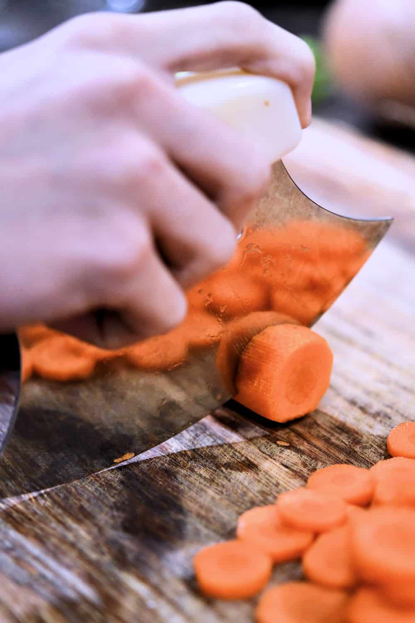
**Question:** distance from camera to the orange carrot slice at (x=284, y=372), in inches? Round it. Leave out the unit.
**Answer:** 13

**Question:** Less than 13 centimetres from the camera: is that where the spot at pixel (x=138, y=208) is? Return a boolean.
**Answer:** false

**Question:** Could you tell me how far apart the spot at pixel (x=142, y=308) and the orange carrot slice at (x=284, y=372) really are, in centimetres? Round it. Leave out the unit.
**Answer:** 8

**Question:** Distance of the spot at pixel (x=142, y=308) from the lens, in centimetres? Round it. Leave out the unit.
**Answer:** 25

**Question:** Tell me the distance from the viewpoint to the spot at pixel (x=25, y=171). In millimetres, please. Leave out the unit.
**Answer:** 243

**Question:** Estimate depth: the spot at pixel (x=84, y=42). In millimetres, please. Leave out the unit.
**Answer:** 258

